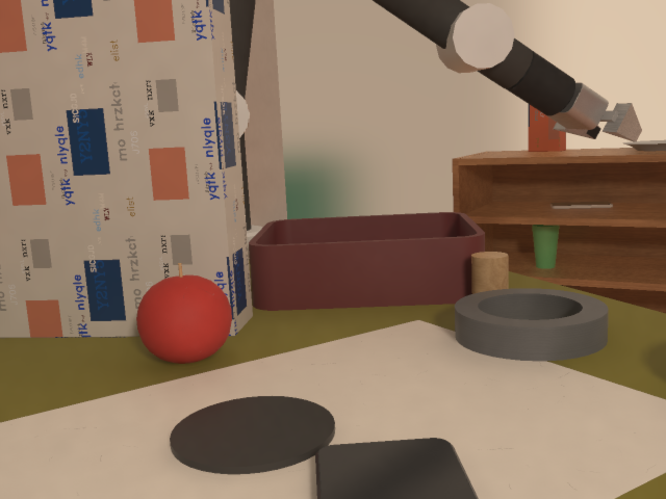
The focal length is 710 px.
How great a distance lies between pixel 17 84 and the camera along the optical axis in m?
0.563

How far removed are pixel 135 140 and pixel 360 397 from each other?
0.904 feet

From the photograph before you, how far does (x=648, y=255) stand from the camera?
1.889 m

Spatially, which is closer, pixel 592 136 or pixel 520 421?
pixel 520 421

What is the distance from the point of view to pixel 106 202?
57.1 centimetres

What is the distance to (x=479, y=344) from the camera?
503mm

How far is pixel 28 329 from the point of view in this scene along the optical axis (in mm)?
602

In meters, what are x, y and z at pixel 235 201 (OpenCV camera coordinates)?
(-0.081, -0.040, 0.588)

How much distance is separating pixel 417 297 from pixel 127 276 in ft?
0.833

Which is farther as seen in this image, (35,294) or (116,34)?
(35,294)

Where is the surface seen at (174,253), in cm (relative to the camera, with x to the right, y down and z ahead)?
(-12.8, 0.3, 57.1)

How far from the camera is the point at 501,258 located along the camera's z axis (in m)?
0.597

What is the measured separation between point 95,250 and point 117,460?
25.1cm

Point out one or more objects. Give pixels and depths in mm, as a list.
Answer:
- coaster (252,435): 382 mm
- bin (363,262): 638 mm

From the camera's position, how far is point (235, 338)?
0.572 metres

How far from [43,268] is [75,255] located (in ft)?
0.105

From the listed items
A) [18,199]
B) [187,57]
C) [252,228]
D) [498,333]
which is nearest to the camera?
[498,333]

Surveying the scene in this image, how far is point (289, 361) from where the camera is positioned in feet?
1.671
